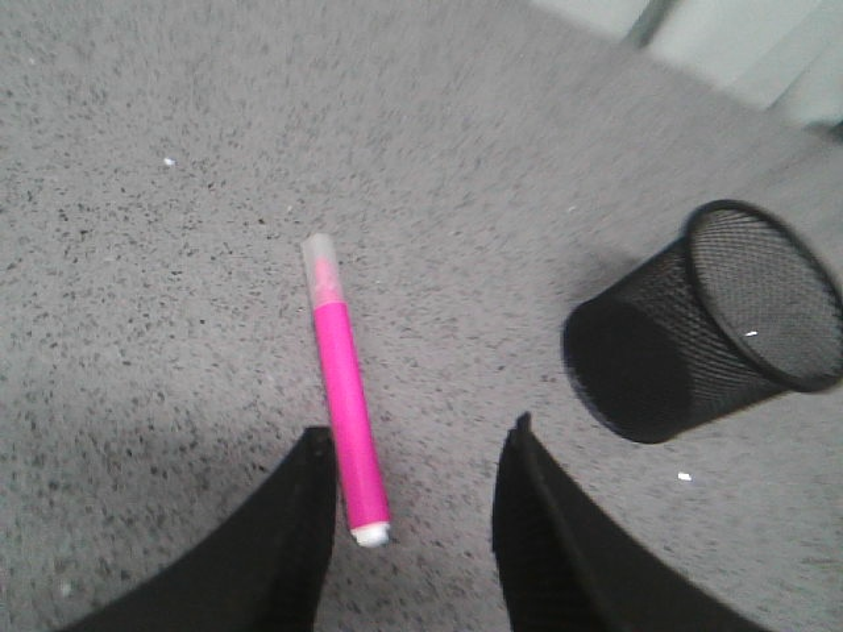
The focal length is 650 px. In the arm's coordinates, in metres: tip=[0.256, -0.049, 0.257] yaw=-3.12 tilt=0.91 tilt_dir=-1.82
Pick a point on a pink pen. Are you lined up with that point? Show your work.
Pink pen: at (364, 493)
Spot straight below the gripper: (271, 565)
Gap right in the picture ≈ 0.030 m
Gap up in the picture ≈ 0.026 m
Picture right, in the arm's axes = (cos(yaw), sin(yaw)) = (cos(-3.12), sin(-3.12)) = (-1.000, -0.022)
Picture up, in the arm's axes = (-sin(yaw), cos(yaw)) = (0.022, -1.000)
Move = gap right * picture right + gap up * picture up = 0.030 * (-1.000, -0.022) + 0.026 * (0.022, -1.000) = (-0.029, -0.027) m
New position = tip + move = (0.256, -0.049) + (-0.029, -0.027) = (0.227, -0.076) m
Length of the move = sqrt((-0.029)^2 + (-0.027)^2) = 0.040 m
Lined up (within 0.02 m)? 0.040 >= 0.02, so no
